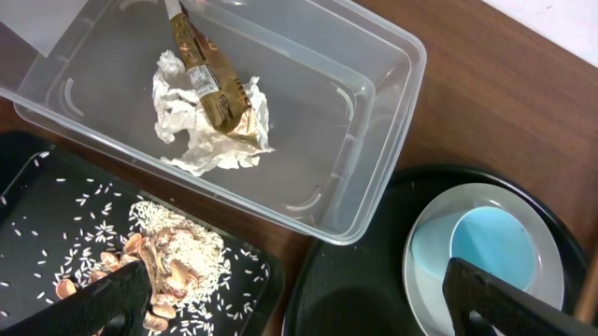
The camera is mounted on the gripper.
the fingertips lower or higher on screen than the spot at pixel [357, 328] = Higher.
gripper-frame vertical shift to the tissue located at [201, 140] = Down: 2.2 cm.
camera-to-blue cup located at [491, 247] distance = 28.1 cm.
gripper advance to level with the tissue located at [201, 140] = 17.8 cm.
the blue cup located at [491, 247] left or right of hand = Right.
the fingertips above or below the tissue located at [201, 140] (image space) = Below.
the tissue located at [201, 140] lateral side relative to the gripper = Left.
